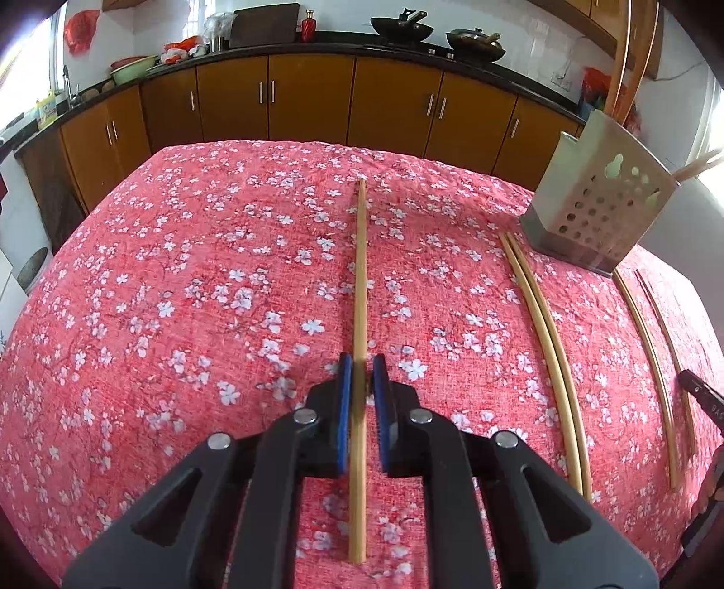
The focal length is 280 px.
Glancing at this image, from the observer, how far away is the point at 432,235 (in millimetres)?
202

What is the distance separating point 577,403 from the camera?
0.394 ft

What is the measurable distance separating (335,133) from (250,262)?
3.961ft

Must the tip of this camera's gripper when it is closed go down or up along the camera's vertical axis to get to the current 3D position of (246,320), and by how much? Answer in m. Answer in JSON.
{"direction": "up", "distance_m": 0.022}

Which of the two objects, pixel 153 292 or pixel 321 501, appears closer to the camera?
pixel 321 501

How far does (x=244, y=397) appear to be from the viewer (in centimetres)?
11.3

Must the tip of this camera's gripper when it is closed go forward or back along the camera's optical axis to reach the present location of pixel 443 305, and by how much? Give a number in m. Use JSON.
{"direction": "forward", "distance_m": 0.030}

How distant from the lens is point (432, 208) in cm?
22.8

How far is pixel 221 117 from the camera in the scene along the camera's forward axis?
100.9 centimetres

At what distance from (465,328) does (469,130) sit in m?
1.292

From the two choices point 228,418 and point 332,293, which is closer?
point 228,418

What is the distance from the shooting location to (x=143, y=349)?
0.115 meters

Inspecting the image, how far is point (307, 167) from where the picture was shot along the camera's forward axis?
24.8 cm

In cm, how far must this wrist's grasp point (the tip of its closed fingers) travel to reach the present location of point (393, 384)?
3.6

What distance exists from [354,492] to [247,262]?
0.141 m

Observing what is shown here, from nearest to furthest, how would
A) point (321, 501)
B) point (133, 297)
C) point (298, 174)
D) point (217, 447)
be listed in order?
point (217, 447), point (321, 501), point (133, 297), point (298, 174)

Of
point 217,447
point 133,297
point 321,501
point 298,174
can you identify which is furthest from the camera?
point 298,174

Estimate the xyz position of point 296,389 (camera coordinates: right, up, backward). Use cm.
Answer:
(-2.9, -4.2, -11.9)

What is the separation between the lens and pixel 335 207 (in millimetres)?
210

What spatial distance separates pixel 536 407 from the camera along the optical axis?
0.405 ft

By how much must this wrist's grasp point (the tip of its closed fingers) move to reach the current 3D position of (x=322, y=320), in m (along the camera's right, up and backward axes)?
(-0.020, 0.022, -0.014)

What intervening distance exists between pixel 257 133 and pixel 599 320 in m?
1.412

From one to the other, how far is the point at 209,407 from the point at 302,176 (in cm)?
20.8

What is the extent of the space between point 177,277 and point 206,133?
4.557 feet

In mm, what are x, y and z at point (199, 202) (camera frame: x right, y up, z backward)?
(-137, 79, -199)

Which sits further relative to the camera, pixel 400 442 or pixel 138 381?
pixel 138 381

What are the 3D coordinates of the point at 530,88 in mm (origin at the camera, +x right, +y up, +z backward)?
(1111, 1364, -1181)
